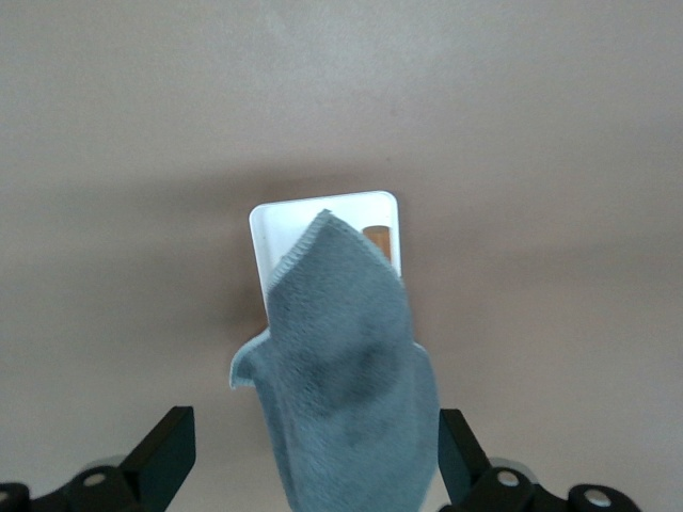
<question>Is the small white tray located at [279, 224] right of the gripper or left of it?
[1] right
[2] left</question>
<answer>2</answer>
<question>If we only count the gripper's forward direction, how far is the grey cloth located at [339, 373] from the fingertips?
[1] 0.02 meters
[2] 0.03 meters</question>
<answer>2</answer>
<question>by how far is the small white tray above or below the gripper axis in the wrist cam image
[1] up 0.08 meters
[2] down 0.08 meters</question>
<answer>1</answer>
<question>If the gripper moves 0.2 meters in the direction it points, is it still short of the small white tray, or not?
[1] No
[2] Yes</question>
<answer>1</answer>
